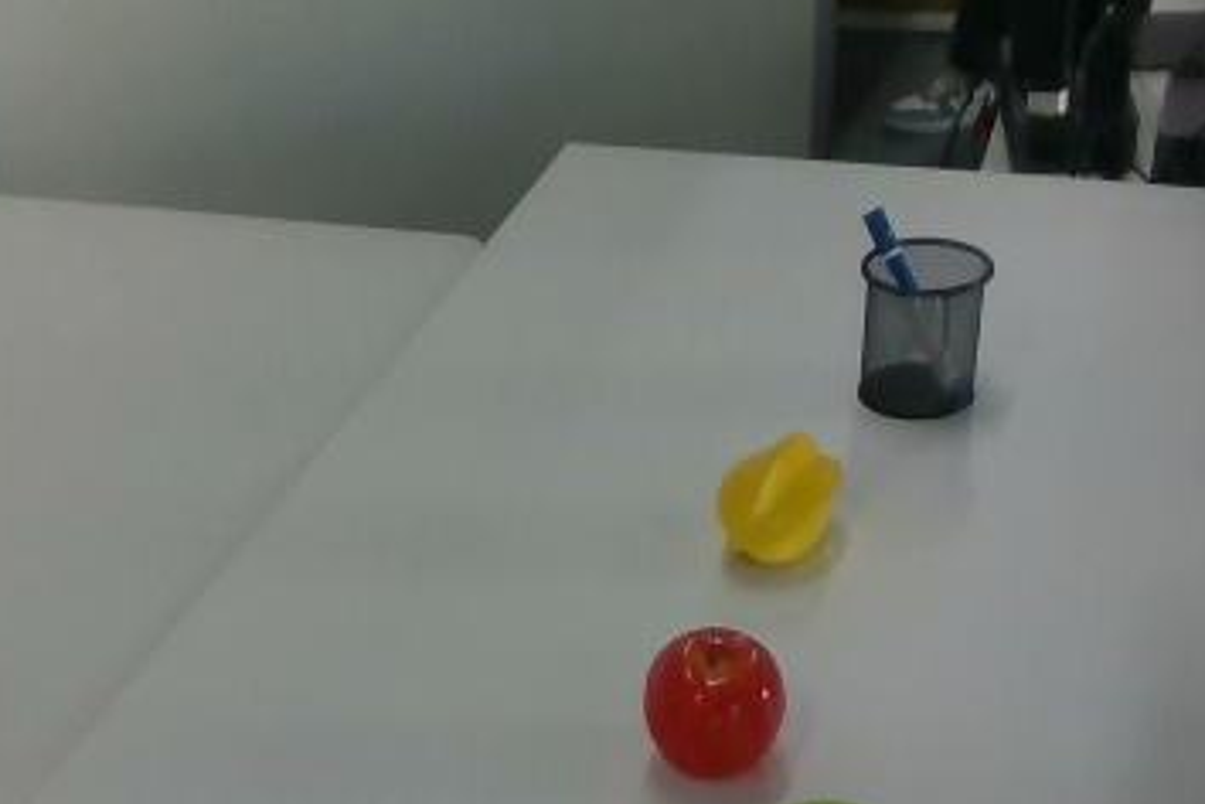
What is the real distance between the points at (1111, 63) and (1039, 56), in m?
0.093
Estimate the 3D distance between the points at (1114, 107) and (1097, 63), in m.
0.025
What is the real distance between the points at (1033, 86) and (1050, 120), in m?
0.025
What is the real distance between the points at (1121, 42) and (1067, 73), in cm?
11.4
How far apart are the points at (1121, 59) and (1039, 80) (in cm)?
11.9
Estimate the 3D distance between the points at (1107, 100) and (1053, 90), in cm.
11.5
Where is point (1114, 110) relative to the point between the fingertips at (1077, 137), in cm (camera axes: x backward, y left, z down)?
-2.7, -2.8, -2.2
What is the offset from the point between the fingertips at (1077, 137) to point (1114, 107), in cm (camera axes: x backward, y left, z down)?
-2.6, -2.8, -2.3
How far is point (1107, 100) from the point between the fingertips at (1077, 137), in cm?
4.4
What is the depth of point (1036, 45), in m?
1.016
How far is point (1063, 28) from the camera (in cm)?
98.0
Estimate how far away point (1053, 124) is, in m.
1.019
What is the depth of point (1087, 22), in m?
1.006
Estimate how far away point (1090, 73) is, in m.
1.097
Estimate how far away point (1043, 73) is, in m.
0.993
